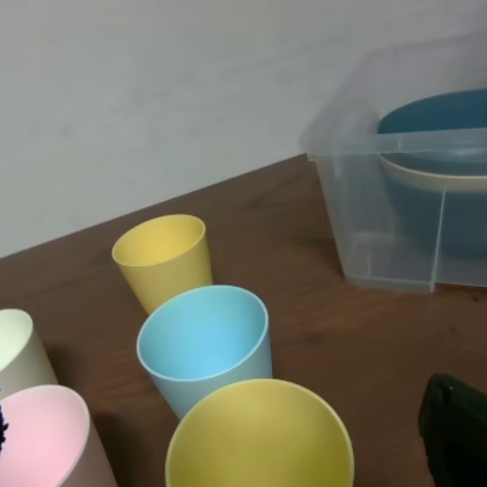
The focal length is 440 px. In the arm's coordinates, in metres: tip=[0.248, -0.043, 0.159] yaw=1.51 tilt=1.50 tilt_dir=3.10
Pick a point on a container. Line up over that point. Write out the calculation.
Container: at (476, 204)
Spot straight below the gripper: below the image
Gap right in the image ~ 0.170 m
Gap up in the image ~ 0.205 m
Image right, in the arm's axes = (cos(yaw), sin(yaw)) = (cos(1.51), sin(1.51)) = (0.061, 0.998)
Image up, in the arm's axes = (-sin(yaw), cos(yaw)) = (-0.998, 0.061)
Move = gap right * image right + gap up * image up = 0.170 * (0.061, 0.998) + 0.205 * (-0.998, 0.061) = (-0.194, 0.182) m
Goal = tip + move = (0.248, -0.043) + (-0.194, 0.182) = (0.054, 0.139) m
Distance to move = sqrt((-0.194)**2 + 0.182**2) = 0.266 m
Lined up before moving (within 0.02 m)? 0.266 >= 0.02, so no
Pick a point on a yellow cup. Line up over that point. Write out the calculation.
Yellow cup: at (260, 434)
Spot straight below the gripper: below the image
Gap right in the image ~ 0.002 m
Gap up in the image ~ 0.079 m
Image right, in the arm's axes = (cos(yaw), sin(yaw)) = (cos(1.51), sin(1.51)) = (0.061, 0.998)
Image up, in the arm's axes = (-sin(yaw), cos(yaw)) = (-0.998, 0.061)
Move = gap right * image right + gap up * image up = 0.002 * (0.061, 0.998) + 0.079 * (-0.998, 0.061) = (-0.079, 0.007) m
Goal = tip + move = (0.248, -0.043) + (-0.079, 0.007) = (0.169, -0.036) m
Distance to move = sqrt((-0.079)**2 + 0.007**2) = 0.079 m
Lined up before moving (within 0.02 m)? 0.079 >= 0.02, so no
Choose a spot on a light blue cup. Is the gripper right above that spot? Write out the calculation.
Light blue cup: at (203, 345)
Spot straight below the gripper: below the image
Gap right in the image ~ -0.031 m
Gap up in the image ~ 0.167 m
Image right, in the arm's axes = (cos(yaw), sin(yaw)) = (cos(1.51), sin(1.51)) = (0.061, 0.998)
Image up, in the arm's axes = (-sin(yaw), cos(yaw)) = (-0.998, 0.061)
Move = gap right * image right + gap up * image up = -0.031 * (0.061, 0.998) + 0.167 * (-0.998, 0.061) = (-0.169, -0.021) m
Goal = tip + move = (0.248, -0.043) + (-0.169, -0.021) = (0.079, -0.064) m
Distance to move = sqrt((-0.169)**2 + (-0.021)**2) = 0.170 m
Lined up (within 0.02 m)? 0.170 >= 0.02, so no
